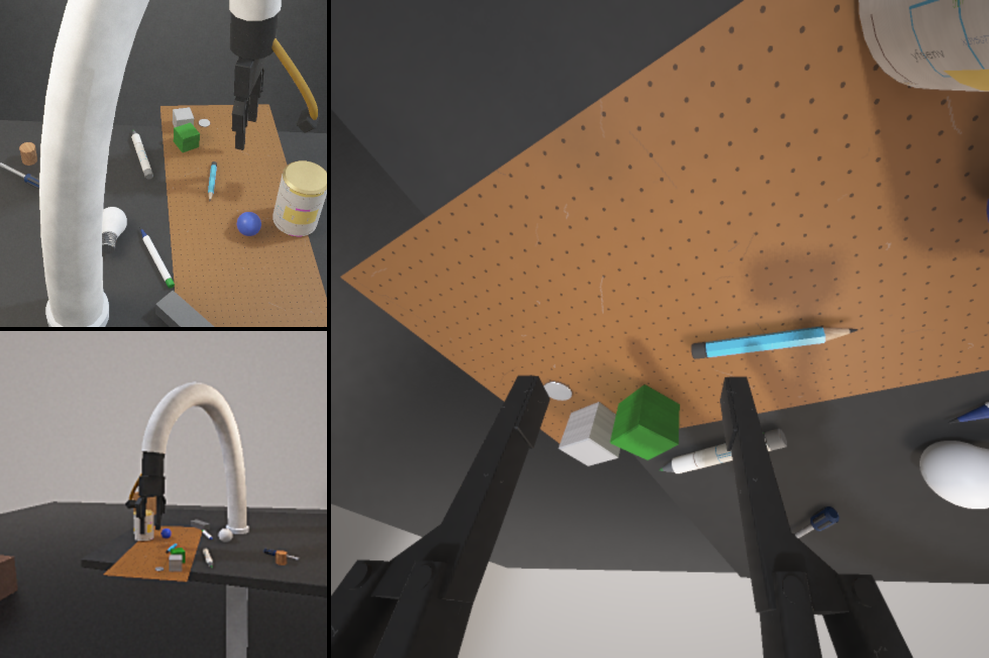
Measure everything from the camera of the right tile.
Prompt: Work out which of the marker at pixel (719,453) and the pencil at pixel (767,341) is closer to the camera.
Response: The marker at pixel (719,453) and the pencil at pixel (767,341) differ in depth, and the closer of them is the pencil.

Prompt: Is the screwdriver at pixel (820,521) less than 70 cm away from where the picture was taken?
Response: Yes.

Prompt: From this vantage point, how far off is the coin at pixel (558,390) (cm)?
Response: The coin at pixel (558,390) is at a depth of 23.8 cm.

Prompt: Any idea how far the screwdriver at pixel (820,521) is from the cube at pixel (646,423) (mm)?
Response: The actual distance between the screwdriver at pixel (820,521) and the cube at pixel (646,423) is close to 301 mm.

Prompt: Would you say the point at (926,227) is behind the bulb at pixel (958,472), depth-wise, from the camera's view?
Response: No.

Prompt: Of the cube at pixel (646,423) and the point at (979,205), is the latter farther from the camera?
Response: No.

